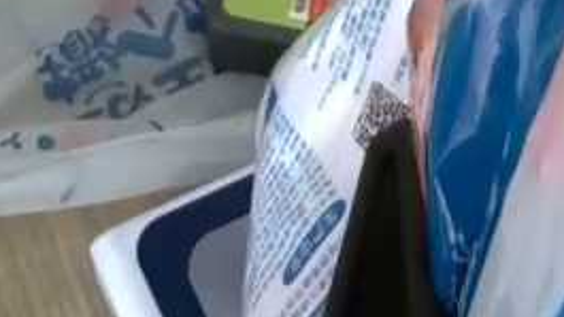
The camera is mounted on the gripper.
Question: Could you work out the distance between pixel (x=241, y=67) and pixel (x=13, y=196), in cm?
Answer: approximately 9.3 centimeters

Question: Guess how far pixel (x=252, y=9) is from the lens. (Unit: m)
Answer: approximately 0.261 meters

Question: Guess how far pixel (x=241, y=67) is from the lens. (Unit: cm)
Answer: approximately 27.3 centimeters

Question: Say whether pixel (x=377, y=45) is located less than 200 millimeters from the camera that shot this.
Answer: yep

